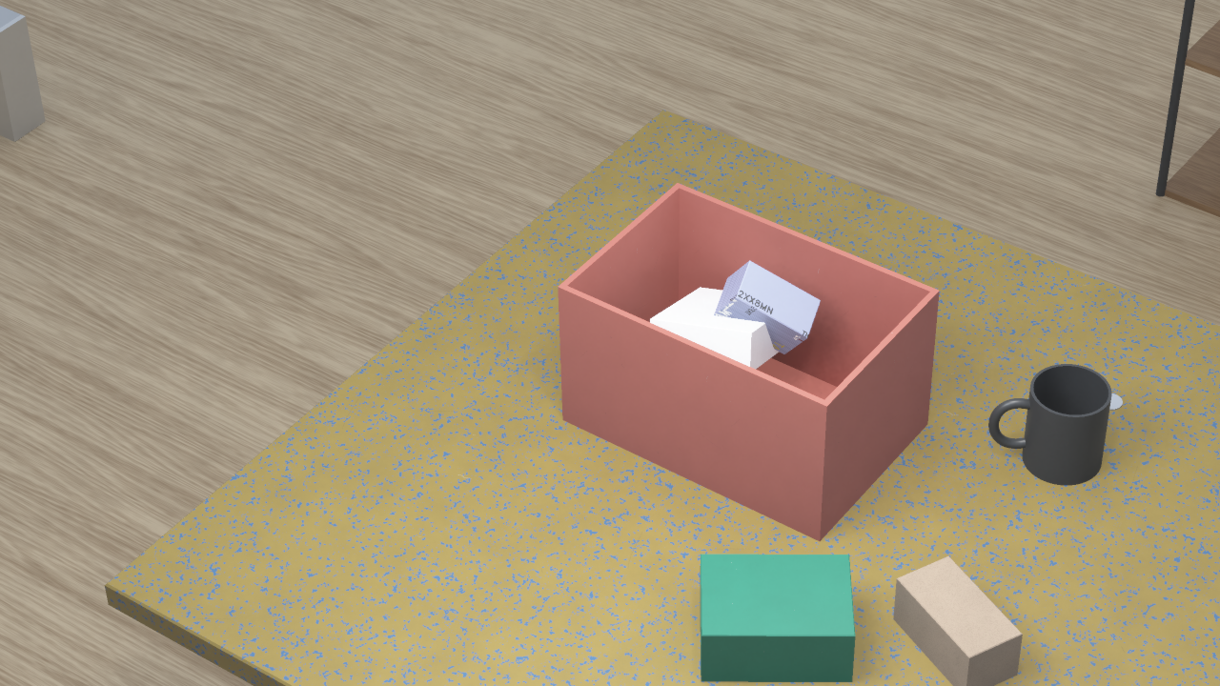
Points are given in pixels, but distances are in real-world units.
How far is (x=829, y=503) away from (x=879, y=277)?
0.23 metres

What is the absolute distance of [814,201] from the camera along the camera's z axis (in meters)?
2.81

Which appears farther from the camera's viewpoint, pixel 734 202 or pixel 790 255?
pixel 734 202

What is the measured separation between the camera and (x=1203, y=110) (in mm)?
4082

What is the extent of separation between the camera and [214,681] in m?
3.18

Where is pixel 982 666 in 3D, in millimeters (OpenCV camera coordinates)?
(325, 282, 2243)

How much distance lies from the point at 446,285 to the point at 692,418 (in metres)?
1.39

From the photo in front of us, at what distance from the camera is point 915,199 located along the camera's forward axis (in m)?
3.91

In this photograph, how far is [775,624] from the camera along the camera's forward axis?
224.9 centimetres

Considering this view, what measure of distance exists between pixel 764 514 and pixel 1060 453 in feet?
0.94

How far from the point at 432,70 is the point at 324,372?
29.94 inches

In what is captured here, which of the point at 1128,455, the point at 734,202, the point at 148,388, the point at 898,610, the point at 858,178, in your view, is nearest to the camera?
the point at 898,610

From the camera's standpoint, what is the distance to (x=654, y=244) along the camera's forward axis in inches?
100.63

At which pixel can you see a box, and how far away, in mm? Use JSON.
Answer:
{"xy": [957, 625], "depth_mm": 2254}

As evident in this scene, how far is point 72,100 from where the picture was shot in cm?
415.0

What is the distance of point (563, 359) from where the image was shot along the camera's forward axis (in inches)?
98.20

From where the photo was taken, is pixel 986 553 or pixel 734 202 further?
pixel 734 202

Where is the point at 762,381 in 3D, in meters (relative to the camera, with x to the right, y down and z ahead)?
(0.138, 0.035, 2.337)
